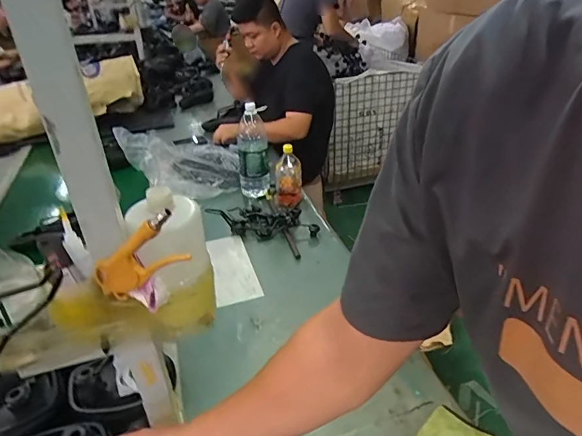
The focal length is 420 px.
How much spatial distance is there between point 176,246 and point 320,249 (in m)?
0.684

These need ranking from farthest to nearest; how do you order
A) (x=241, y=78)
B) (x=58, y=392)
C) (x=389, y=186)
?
(x=241, y=78)
(x=58, y=392)
(x=389, y=186)

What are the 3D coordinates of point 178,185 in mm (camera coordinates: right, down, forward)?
(-392, -115, 1493)

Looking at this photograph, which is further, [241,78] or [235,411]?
[241,78]

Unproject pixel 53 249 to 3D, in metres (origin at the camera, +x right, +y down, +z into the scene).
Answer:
(-0.302, 0.041, 0.549)

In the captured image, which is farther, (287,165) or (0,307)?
(287,165)

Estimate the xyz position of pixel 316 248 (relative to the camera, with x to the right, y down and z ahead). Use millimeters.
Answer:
(74, 87, 1193)

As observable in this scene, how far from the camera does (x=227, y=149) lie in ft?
5.483

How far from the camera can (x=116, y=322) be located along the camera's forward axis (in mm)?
541

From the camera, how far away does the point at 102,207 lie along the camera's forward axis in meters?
0.515

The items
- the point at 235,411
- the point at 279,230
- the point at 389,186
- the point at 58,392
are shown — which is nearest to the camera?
the point at 389,186

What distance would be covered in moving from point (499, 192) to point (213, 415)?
438 millimetres

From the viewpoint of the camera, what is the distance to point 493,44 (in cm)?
24.6

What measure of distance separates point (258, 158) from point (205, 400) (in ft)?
2.559

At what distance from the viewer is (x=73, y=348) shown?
0.532m

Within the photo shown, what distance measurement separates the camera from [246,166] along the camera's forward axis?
1.378m

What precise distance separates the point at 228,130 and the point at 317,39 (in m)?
1.141

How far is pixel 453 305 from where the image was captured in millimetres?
361

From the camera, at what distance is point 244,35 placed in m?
1.824

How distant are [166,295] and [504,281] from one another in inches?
16.55

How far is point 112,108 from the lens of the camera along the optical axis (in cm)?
214.7

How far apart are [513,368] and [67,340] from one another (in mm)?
487

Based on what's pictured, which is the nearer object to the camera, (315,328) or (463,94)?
(463,94)
